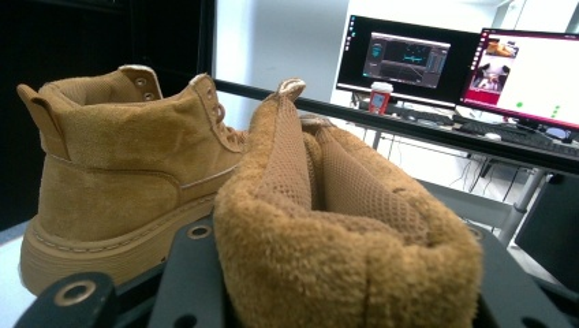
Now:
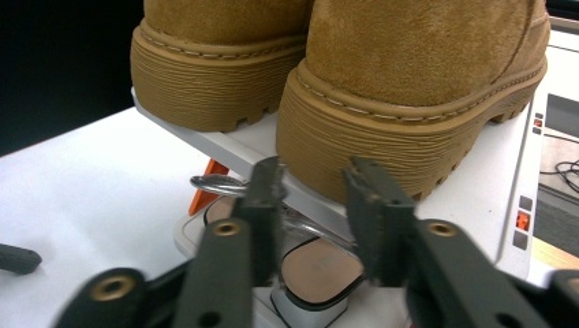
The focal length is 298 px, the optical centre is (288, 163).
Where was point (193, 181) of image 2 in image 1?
out of view
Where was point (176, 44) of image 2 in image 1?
[66, 243]
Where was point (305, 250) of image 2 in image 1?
out of view
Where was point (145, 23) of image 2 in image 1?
[38, 223]
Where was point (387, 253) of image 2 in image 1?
out of view
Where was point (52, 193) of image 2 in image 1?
out of view
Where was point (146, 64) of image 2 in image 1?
[36, 259]
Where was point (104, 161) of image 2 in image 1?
out of view
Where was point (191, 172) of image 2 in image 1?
hidden
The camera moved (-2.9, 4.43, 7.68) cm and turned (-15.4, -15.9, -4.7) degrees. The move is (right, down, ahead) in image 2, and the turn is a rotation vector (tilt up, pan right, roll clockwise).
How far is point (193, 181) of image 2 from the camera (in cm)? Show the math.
In image 1: out of view, so can't triangulate
Depth by eye ≈ 25.3 cm
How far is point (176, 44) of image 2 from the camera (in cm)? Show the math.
In image 1: (66, 243)
Lens distortion: small
With the camera's turn undone = (66, 243) rotated by (15.4, 15.9, 4.7) degrees = (177, 143)
Parallax in y = 143 - 44 = 99 px
Pixels from centre = 143 - 163 = -20 px
Depth = (focal length · move down - pixels from centre · move ahead) / parallax = (298 · 4.43 - (-20) · 7.68) / 99 = (1320.14 - (-153.6)) / 99 = 1473.74 / 99 = 14.9 cm
